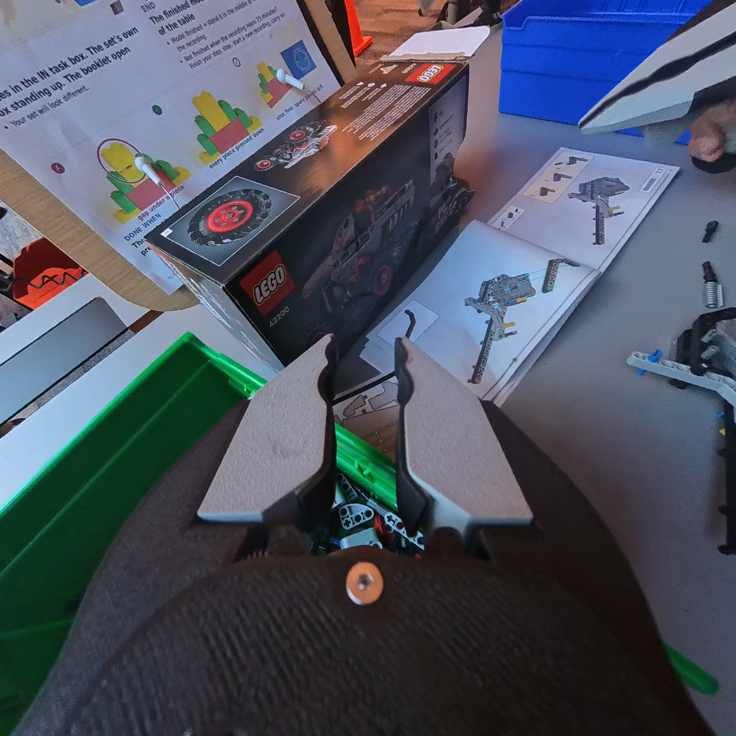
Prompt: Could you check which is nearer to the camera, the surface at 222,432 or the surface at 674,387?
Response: surface at 222,432

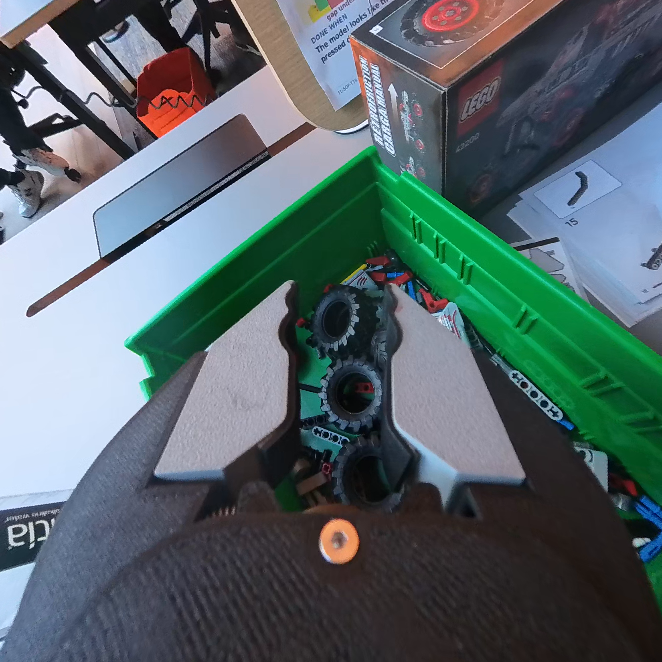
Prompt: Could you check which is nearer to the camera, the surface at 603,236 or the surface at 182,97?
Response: surface at 603,236

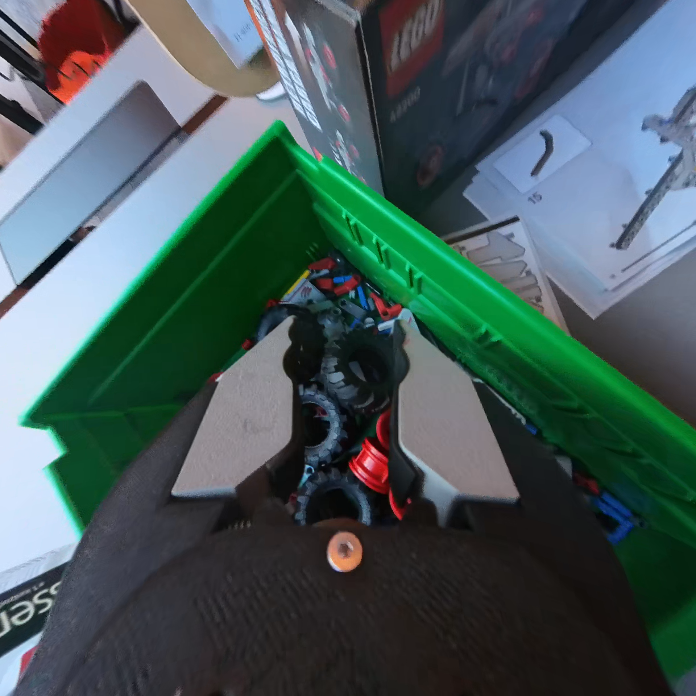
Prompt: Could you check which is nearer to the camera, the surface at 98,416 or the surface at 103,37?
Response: surface at 98,416

